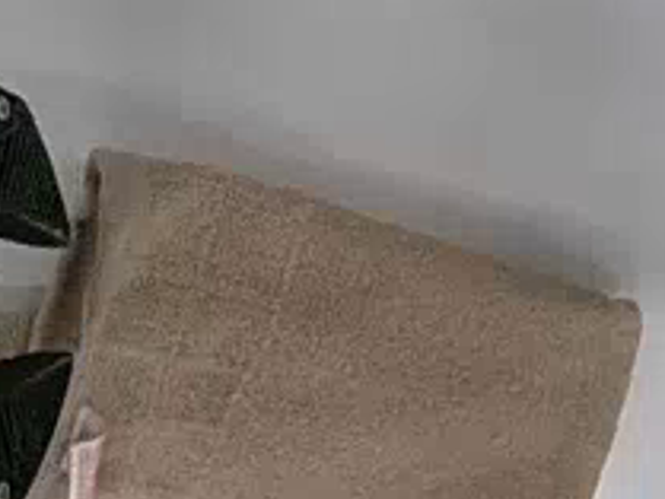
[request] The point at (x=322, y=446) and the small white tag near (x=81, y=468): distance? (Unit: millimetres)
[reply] Around 92 millimetres
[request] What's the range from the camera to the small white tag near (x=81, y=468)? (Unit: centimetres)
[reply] Around 23.5 centimetres
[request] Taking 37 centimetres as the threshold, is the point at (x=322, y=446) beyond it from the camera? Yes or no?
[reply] No
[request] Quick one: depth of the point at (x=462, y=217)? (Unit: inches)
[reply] Around 11.2 inches
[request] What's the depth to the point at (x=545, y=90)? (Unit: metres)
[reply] Around 0.279 metres
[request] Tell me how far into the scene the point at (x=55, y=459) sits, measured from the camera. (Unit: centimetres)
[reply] Around 23.3 centimetres
